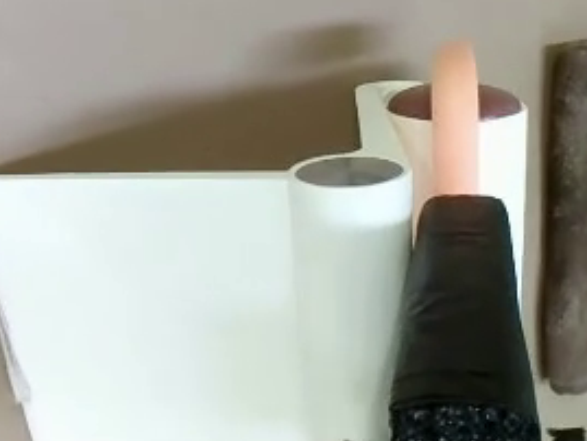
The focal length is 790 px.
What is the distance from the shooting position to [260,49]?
234 millimetres

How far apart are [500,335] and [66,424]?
13.9cm

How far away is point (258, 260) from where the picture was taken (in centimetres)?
17.9

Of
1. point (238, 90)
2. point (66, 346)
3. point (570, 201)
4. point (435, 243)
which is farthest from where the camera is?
point (570, 201)

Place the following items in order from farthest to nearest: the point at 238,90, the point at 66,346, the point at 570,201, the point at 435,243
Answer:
the point at 570,201
the point at 238,90
the point at 66,346
the point at 435,243

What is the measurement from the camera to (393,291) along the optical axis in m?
0.16

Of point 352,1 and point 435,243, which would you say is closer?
point 435,243

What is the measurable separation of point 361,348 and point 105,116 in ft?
0.32

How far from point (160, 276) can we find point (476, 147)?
0.279 ft

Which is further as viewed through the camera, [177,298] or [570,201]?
[570,201]

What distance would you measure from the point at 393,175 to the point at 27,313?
0.11 metres

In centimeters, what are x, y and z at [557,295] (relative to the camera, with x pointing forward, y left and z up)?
(34.3, -11.9, -3.4)

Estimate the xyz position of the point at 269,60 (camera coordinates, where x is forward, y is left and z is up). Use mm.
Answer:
(237, 8, 49)

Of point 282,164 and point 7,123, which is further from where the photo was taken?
point 282,164

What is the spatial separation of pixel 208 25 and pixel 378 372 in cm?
11.3

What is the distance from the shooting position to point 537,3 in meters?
0.30

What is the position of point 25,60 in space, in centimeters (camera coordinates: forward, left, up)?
(19.5, 7.0, 4.1)

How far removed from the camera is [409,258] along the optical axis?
162mm

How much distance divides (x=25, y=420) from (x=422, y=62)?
17.6 cm

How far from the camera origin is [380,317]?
0.16 m

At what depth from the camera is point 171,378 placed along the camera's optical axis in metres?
0.20

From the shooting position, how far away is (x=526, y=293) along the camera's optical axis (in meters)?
0.34

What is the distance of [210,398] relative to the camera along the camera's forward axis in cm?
19.5
